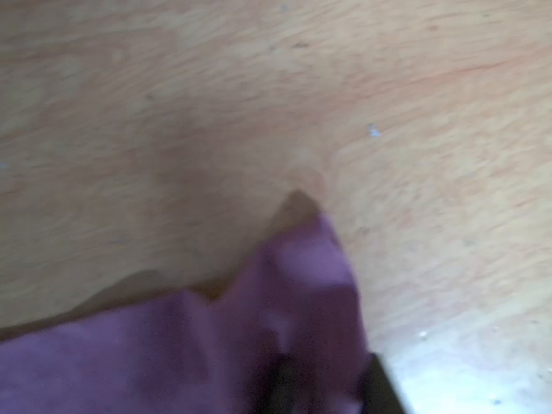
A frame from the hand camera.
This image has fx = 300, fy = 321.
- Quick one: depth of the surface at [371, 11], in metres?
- That's 0.093 metres.
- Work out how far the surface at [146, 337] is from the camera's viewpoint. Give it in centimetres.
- Close to 9.3 centimetres.
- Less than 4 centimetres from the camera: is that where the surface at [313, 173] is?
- No
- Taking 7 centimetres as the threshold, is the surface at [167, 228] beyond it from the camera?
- Yes
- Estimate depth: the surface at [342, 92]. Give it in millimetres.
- About 94 millimetres from the camera.
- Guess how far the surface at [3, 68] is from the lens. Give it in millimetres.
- That's 98 millimetres.
